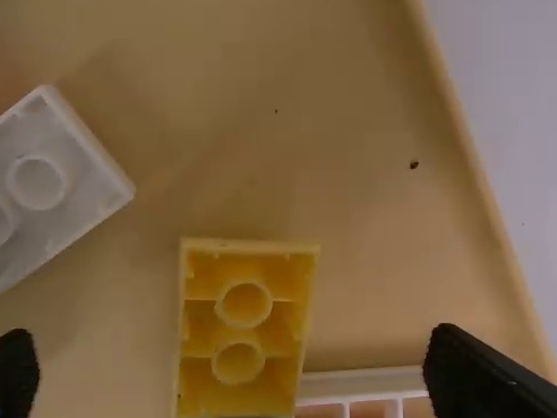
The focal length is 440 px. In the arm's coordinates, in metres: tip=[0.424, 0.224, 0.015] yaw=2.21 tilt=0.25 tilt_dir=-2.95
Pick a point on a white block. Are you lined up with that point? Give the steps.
White block: pixel (13, 199)
Going straight down, the gripper lands at: (227, 325)
Offset right in the image ~ -0.050 m
Offset up in the image ~ 0.031 m
Image right, in the arm's axes = (cos(yaw), sin(yaw)) = (cos(2.21), sin(2.21)) = (-0.597, 0.803)
Image up, in the arm's axes = (-sin(yaw), cos(yaw)) = (-0.803, -0.597)
Move = offset right * image right + offset up * image up = -0.050 * (-0.597, 0.803) + 0.031 * (-0.803, -0.597) = (0.005, -0.059) m
New position = tip + move = (0.424, 0.224) + (0.005, -0.059) = (0.429, 0.165) m
Length of the move = sqrt(0.005**2 + (-0.059)**2) = 0.059 m
Lined up (within 0.02 m)? 0.059 >= 0.02, so no
